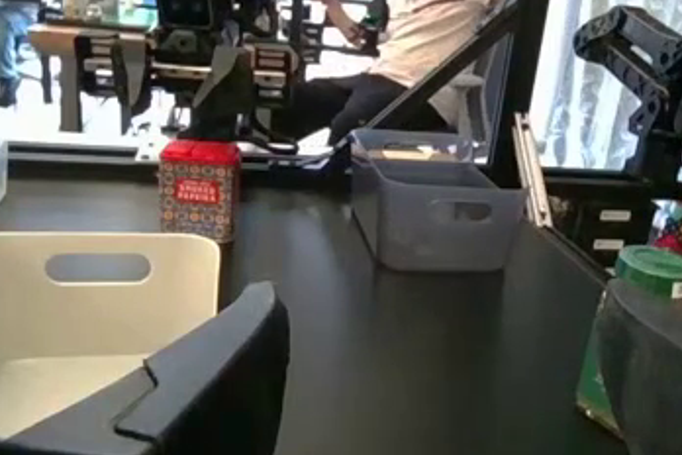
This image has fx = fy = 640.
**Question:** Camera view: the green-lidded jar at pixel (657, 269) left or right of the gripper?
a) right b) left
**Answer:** a) right

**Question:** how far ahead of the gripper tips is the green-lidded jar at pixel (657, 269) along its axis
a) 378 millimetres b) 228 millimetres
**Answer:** b) 228 millimetres

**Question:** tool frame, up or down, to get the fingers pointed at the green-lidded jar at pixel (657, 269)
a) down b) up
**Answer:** a) down

